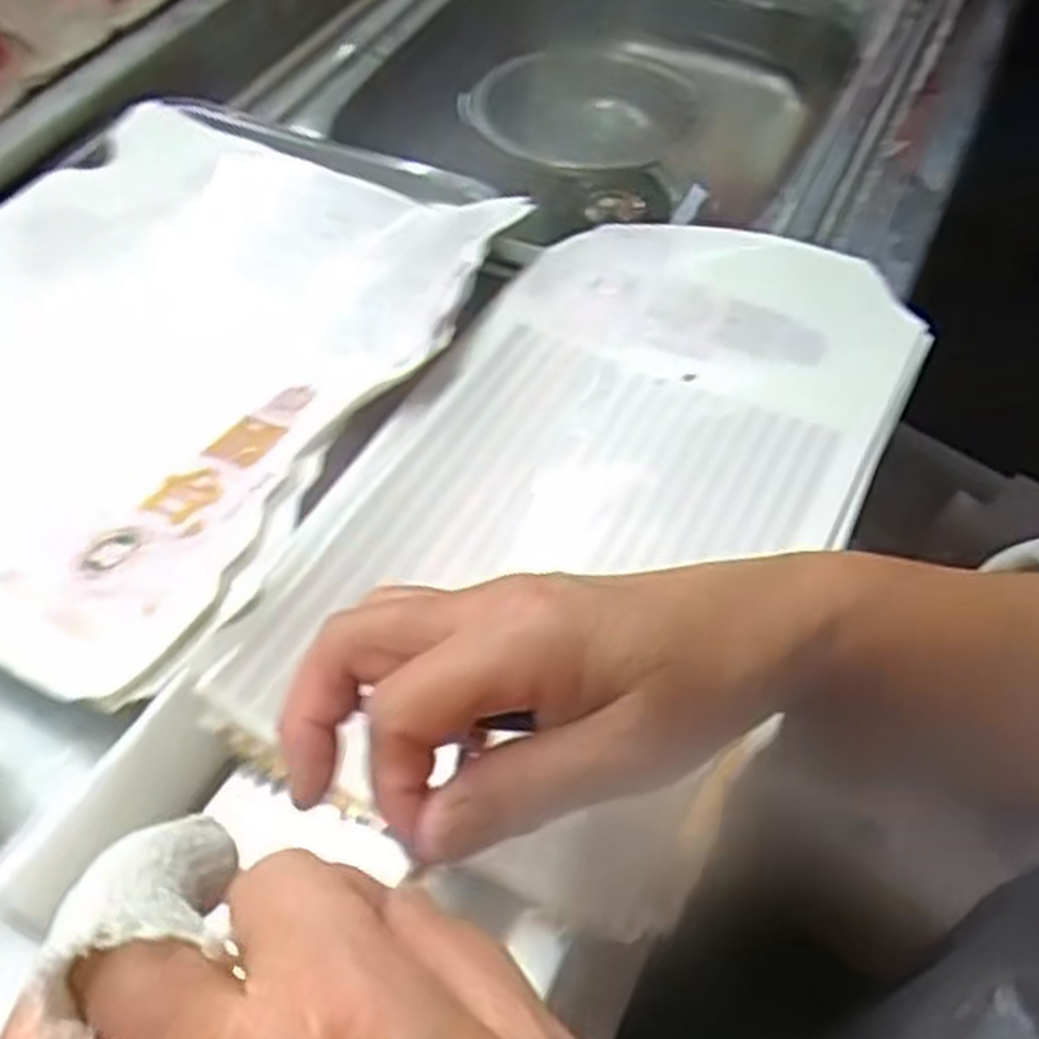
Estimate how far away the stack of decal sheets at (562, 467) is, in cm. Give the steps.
Endpoints: (794, 243), (464, 870)
Physical size ≈ 31.3 cm
Apparent size = √((794 - 464)² + (870 - 243)²) = 709 px
Focal length ≈ 1030 px
Distance = focal length × physical size / apparent size = 1030 × 31.3 / 709 = 45.5 cm
